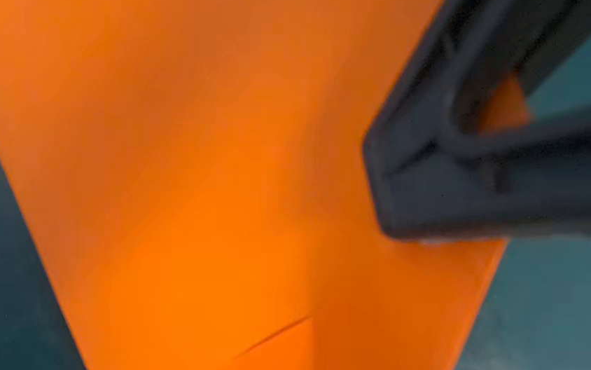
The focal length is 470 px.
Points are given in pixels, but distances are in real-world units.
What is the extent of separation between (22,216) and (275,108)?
6.7cm

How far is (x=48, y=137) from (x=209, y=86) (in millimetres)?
41

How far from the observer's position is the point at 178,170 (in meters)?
0.116

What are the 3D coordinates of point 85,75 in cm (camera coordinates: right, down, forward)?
(-5.1, -2.3, 12.1)

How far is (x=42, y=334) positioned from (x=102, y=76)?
0.196 feet

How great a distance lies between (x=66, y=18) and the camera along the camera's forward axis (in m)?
0.124

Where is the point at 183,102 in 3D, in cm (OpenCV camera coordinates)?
(-2.7, -1.7, 11.9)

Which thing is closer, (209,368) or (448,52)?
(448,52)

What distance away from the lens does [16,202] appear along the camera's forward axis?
0.118 metres

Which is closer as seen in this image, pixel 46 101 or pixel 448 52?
pixel 448 52

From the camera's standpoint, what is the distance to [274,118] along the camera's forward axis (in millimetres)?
118

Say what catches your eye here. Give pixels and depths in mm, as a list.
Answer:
- paper [215, 160]: 117 mm

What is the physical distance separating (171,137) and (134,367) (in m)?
0.052

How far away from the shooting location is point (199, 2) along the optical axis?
4.83 inches

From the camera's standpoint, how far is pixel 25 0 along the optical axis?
4.94 inches

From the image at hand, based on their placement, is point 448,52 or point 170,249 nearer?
point 448,52

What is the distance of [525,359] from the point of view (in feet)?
0.376

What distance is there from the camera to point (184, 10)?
0.402 feet
